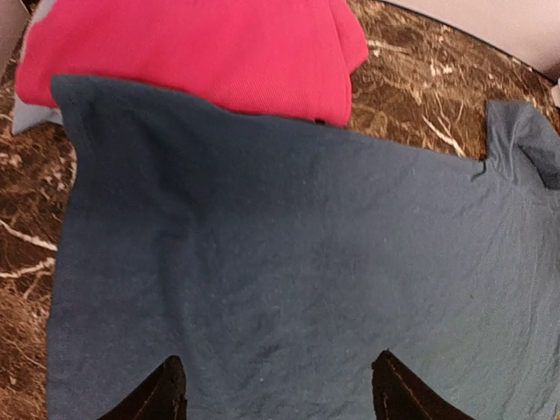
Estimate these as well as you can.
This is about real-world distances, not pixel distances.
The Euclidean distance from the spot at pixel (x=352, y=75) to the spot at pixel (x=296, y=302) measures two hundred eighteen millimetres.
Seen from the camera, the spot at pixel (x=296, y=302) lies at a depth of two hundred twenty-six millimetres.
The spot at pixel (x=185, y=20) appears at a camera distance of one hundred seventy-nine millimetres.
Of the spot at pixel (x=352, y=75) and the spot at pixel (x=46, y=158), the more distant from the viewpoint is the spot at pixel (x=352, y=75).
